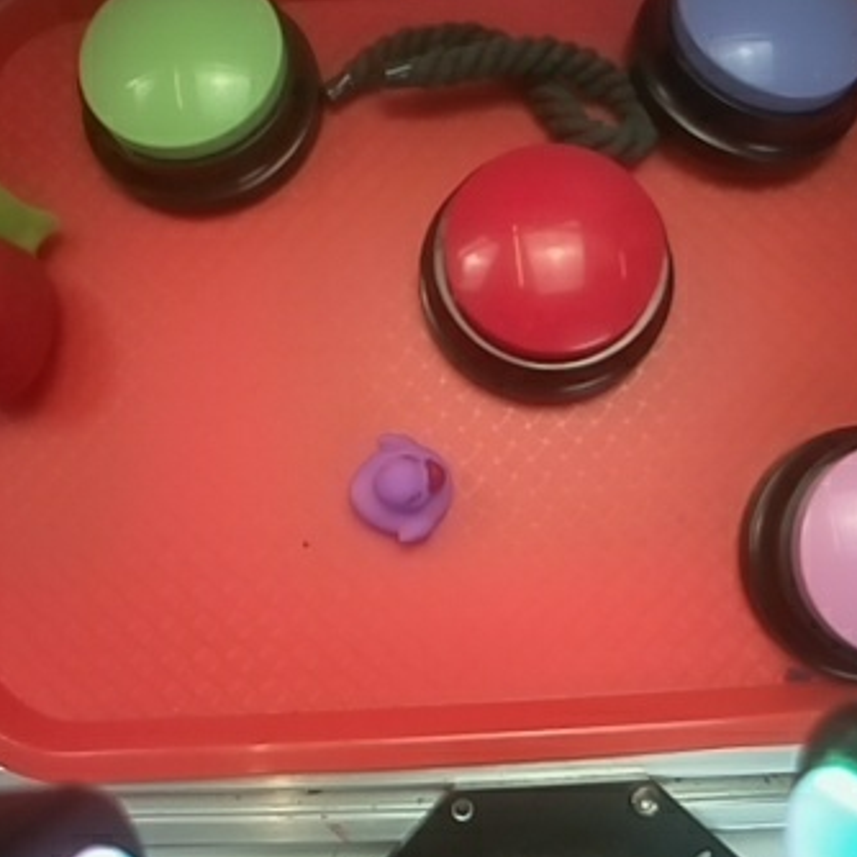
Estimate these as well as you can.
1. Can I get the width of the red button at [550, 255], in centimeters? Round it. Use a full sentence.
The span of the red button at [550, 255] from edge to edge is 7 cm.
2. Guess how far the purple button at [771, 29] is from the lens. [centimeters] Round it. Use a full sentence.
The purple button at [771, 29] has a depth from the camera of 26 cm.
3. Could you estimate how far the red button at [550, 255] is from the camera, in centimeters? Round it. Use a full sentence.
The distance from the camera to the red button at [550, 255] is 26 cm.
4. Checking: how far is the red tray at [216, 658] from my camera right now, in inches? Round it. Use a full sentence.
From the viewpoint of this photo, the red tray at [216, 658] is 11 in away.
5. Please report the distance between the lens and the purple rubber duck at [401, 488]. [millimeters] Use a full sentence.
The purple rubber duck at [401, 488] lies at roughly 268 mm from the camera.
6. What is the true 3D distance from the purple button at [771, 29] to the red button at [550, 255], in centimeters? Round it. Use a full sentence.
The straight-line distance between the purple button at [771, 29] and the red button at [550, 255] is 11 cm.
